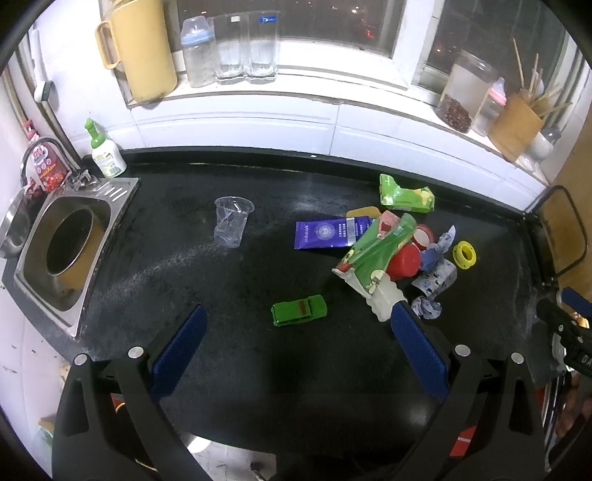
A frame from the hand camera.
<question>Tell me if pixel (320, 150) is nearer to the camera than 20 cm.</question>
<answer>nope</answer>
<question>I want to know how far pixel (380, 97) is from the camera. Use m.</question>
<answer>Around 0.338 m.</answer>
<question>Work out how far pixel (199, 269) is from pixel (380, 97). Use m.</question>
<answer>Best guess: 0.441 m.</answer>
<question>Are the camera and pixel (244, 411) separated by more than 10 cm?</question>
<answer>yep</answer>
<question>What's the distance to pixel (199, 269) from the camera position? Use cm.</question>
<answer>Pixel (199, 269) sits about 34.6 cm away.</answer>
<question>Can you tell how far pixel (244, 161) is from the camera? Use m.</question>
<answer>Approximately 0.454 m.</answer>
